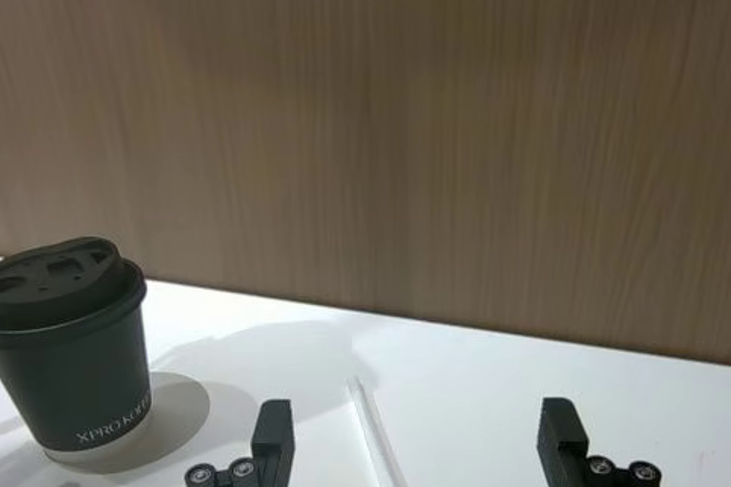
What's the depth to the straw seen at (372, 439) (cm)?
34.5 cm.
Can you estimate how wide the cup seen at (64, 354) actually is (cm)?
8.4 cm.
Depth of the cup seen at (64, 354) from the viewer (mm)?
289 mm.
